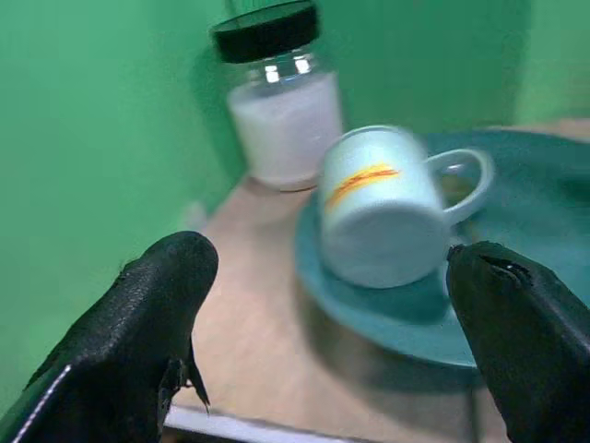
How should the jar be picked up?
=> Grip it firmly around the body rather than by the lid, and keep it upright.
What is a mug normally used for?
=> Drinking hot drinks
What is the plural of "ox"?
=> Oxen
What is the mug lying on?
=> The mug is lying on a teal plate.
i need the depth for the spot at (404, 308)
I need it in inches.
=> approx. 8.3 inches
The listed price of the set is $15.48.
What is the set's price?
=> $15.48
